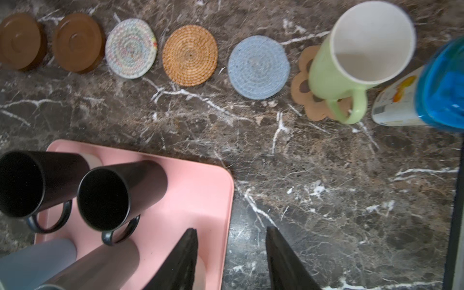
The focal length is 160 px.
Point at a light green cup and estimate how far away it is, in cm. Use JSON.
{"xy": [333, 72], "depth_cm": 18.5}
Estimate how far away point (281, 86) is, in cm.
28.3
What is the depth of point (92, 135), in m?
0.328
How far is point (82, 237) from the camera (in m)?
0.325
